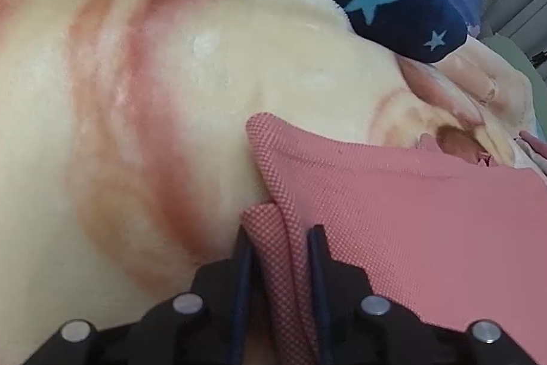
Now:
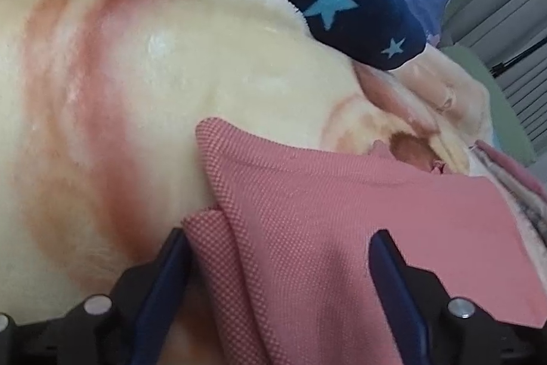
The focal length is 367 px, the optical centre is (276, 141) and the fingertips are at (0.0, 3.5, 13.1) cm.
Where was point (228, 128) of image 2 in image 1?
[278, 123]
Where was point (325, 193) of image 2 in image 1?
[376, 186]
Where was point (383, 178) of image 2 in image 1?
[431, 171]
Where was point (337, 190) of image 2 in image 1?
[387, 183]
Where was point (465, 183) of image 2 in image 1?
[511, 175]
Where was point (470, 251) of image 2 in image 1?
[518, 242]
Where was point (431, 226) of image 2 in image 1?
[480, 218]
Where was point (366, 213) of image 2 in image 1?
[415, 206]
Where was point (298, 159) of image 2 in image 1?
[347, 154]
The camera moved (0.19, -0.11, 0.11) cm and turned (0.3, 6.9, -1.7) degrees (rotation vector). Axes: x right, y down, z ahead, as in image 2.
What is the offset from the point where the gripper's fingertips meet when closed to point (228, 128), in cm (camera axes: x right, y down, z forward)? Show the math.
In image 1: (278, 123)
Lens distortion: small
With the camera's turn undone = (278, 123) rotated by (-0.3, -6.9, 1.7) degrees = (234, 124)
Shift in x = 234 - 228 = 6 px, too small to triangulate
Depth ≈ 14.8 cm
Right of the camera = (x - centre x) * depth / focal length = (228 - 276) * 14.8 / 367 = -1.9 cm
Down from the camera = (y - centre y) * depth / focal length = (128 - 141) * 14.8 / 367 = -0.5 cm
Offset = (right, down, depth) - fingertips = (-1.9, -0.5, 14.8) - (0.0, 3.5, 13.1) = (-1.9, -4.0, 1.7) cm
Would the fingertips close on that exact spot? no
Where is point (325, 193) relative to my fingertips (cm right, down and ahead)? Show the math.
In image 1: (376, 186)
Lens distortion: small
With the camera's turn undone = (376, 186) rotated by (-0.3, -6.9, 1.7) degrees = (329, 189)
Shift in x = 329 - 325 = 4 px, too small to triangulate
Depth ≈ 16.4 cm
Right of the camera = (x - centre x) * depth / focal length = (325 - 276) * 16.4 / 367 = 2.2 cm
Down from the camera = (y - centre y) * depth / focal length = (193 - 141) * 16.4 / 367 = 2.3 cm
Offset = (right, down, depth) - fingertips = (2.2, 2.3, 16.4) - (0.0, 3.5, 13.1) = (2.2, -1.2, 3.3) cm
Would the fingertips close on that exact spot? no
